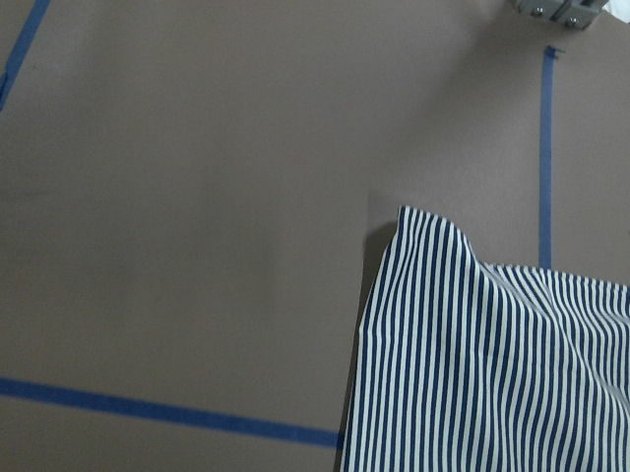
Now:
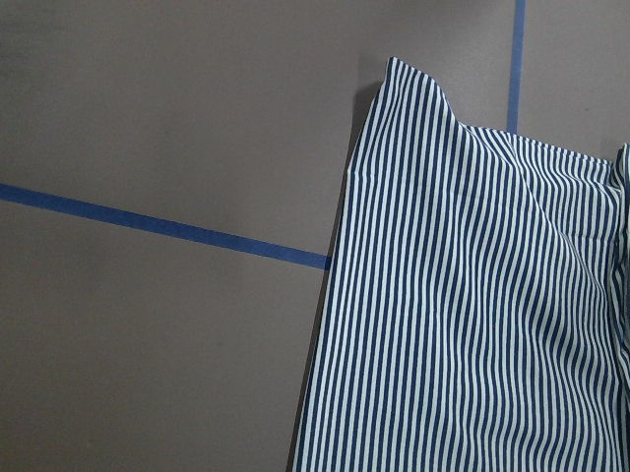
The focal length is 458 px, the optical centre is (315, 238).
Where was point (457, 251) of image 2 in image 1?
[490, 421]
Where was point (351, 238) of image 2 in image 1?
[367, 410]
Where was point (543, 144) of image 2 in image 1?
[583, 278]
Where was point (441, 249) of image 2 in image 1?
[472, 420]
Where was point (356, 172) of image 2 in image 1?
[370, 331]
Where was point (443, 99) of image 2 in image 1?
[465, 246]
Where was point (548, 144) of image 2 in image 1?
[589, 277]
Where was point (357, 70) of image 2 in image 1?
[368, 213]
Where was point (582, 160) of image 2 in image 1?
[628, 295]
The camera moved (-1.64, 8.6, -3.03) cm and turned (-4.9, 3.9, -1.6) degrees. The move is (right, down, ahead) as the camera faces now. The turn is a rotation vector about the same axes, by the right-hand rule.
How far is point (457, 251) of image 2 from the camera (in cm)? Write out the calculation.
In image 1: (490, 421)
Lens distortion: small
Corrected for the turn = (490, 421) rotated by (4.9, -3.9, 1.6) degrees = (446, 378)
Shift in y = 378 - 251 = 127 px
Pixels from centre = 378 - 238 = 140 px
Depth = (focal length * move down - pixels from centre * move ahead) / shift = (458 * 8.6 - 140 * (-3.03)) / 127 = (3938.8 - (-424.2)) / 127 = 4363 / 127 = 34.4 cm
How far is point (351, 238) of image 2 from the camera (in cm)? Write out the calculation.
In image 1: (367, 410)
Lens distortion: small
Corrected for the turn = (367, 410) rotated by (4.9, -3.9, 1.6) degrees = (330, 367)
Shift in y = 367 - 238 = 129 px
Pixels from centre = 367 - 238 = 129 px
Depth = (focal length * move down - pixels from centre * move ahead) / shift = (458 * 8.6 - 129 * (-3.03)) / 129 = (3938.8 - (-390.87)) / 129 = 4329.67 / 129 = 33.6 cm
